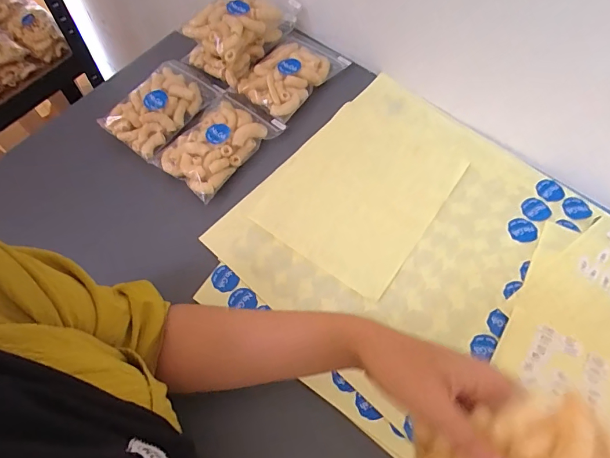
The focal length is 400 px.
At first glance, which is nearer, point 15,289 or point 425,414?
point 15,289

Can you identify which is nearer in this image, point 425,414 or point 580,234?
point 425,414

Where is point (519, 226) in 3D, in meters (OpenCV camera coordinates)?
(0.228, -0.002, 0.452)

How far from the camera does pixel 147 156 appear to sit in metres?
0.47

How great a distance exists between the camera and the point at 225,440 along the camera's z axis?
35.8 cm

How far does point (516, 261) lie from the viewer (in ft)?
1.42

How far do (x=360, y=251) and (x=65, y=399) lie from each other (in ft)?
1.02

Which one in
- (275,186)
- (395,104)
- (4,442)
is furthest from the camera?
(395,104)

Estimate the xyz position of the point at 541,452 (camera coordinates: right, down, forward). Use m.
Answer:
(0.119, 0.113, 0.215)

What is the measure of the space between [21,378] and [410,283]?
0.34 meters

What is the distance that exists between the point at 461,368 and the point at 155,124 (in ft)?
1.35

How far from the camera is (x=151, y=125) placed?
1.544ft

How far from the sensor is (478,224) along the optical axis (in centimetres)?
45.2

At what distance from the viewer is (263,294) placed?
1.324 ft

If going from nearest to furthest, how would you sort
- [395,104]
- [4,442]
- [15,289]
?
[4,442] < [15,289] < [395,104]

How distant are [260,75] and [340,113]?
0.11 m

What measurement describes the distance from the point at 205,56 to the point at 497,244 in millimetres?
425

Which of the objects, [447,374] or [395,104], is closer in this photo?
[447,374]

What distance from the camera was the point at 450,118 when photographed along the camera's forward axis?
52.7 cm

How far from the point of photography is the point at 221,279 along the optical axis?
0.41 meters

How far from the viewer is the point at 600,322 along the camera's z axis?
408 mm

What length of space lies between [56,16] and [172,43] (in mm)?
447

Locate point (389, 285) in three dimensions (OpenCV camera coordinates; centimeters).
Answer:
(8.5, 5.7, 41.5)
